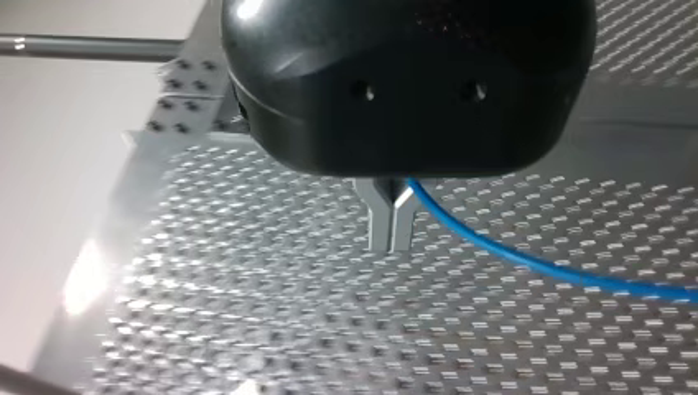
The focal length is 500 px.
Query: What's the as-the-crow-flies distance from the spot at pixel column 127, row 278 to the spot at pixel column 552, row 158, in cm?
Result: 38.2
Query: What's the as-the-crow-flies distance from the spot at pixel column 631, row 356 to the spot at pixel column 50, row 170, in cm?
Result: 54.5
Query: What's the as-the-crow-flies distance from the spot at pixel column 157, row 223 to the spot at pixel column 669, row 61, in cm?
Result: 50.9
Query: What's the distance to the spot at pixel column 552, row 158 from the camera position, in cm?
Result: 44.2
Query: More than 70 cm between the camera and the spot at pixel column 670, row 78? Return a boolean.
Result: False
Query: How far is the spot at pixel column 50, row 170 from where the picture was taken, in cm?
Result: 50.9
